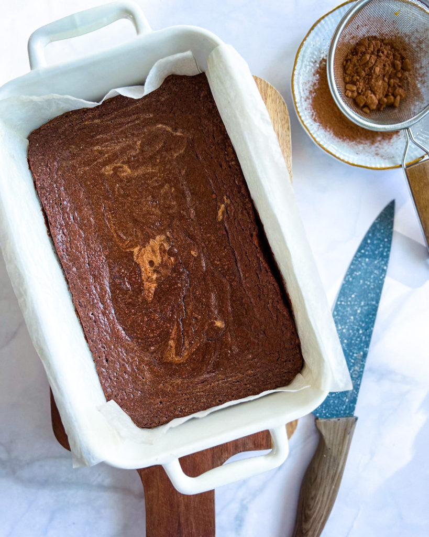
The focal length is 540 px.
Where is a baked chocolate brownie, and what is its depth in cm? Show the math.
Position in the image: (164, 254)
Edge pixels: (108, 101), (218, 404)
Apparent span = sqrt((218 - 108)^2 + (404 - 101)^2) = 322 px
True span: about 26.7 cm
Depth = focal length * true span / apparent span = 540 * 26.7 / 322 = 44.8 cm
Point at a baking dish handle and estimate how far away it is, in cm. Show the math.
Position in the image: (230, 468)
Edge pixels: (174, 485), (288, 449)
Apparent span = sqrt((288 - 174)^2 + (485 - 449)^2) = 120 px
True span: about 8.8 cm
Depth = focal length * true span / apparent span = 540 * 8.8 / 120 = 39.6 cm
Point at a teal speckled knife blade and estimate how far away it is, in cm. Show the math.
Position in the image: (360, 309)
Edge pixels: (336, 417), (393, 200)
Apparent span = sqrt((393 - 336)^2 + (417 - 200)^2) = 224 px
True span: about 20.9 cm
Depth = focal length * true span / apparent span = 540 * 20.9 / 224 = 50.4 cm
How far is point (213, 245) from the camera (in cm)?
44.6
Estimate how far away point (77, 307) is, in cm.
43.4
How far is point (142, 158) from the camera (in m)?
0.448
